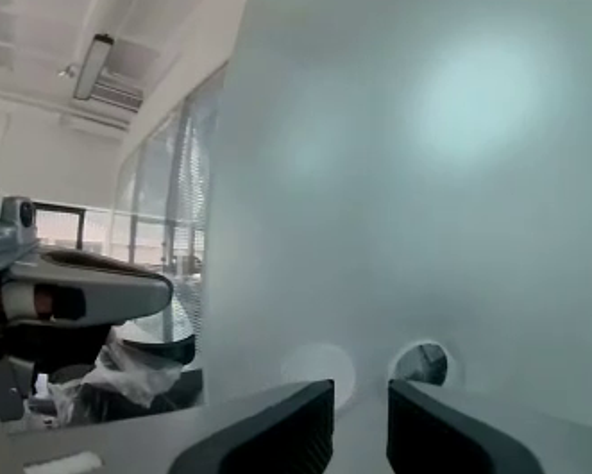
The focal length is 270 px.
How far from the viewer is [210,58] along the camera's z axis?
5.680 ft

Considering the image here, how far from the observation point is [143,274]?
178 mm

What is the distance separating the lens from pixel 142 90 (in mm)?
3097

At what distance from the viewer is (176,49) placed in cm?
246.3
